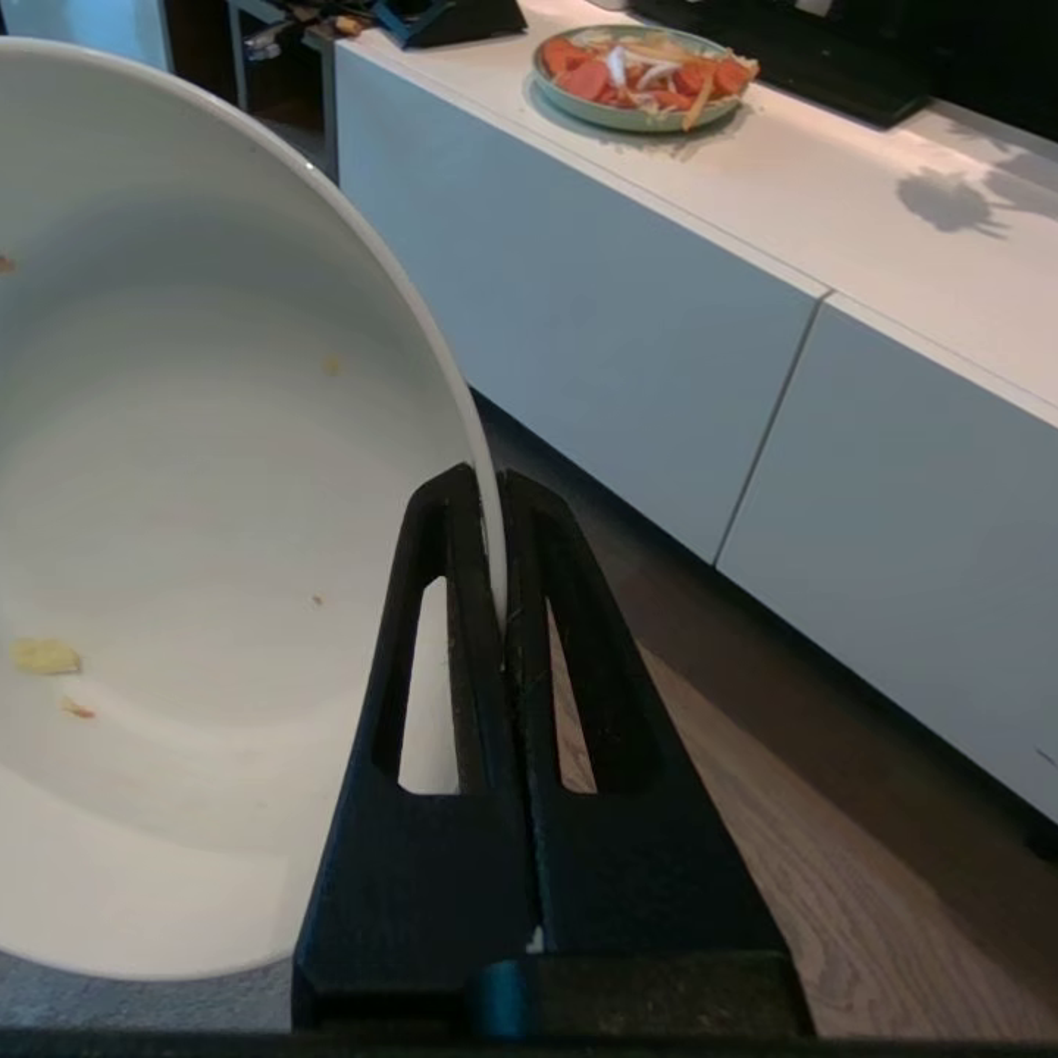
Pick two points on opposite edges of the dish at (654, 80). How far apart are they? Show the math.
Actual span ≈ 18.5 cm
Endpoints: (536, 66), (744, 92)
Apparent span = sqrt((744 - 536)^2 + (92 - 66)^2) = 210 px
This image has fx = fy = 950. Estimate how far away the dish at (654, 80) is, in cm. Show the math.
Distance = focal length * actual span / apparent span = 950 * 18.5 / 210 = 83.7 cm
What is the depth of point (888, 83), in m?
0.87
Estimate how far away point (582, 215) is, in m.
0.81
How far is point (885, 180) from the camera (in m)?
0.78
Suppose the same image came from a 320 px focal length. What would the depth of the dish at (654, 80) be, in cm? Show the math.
Distance = focal length * actual span / apparent span = 320 * 18.5 / 210 = 28.2 cm
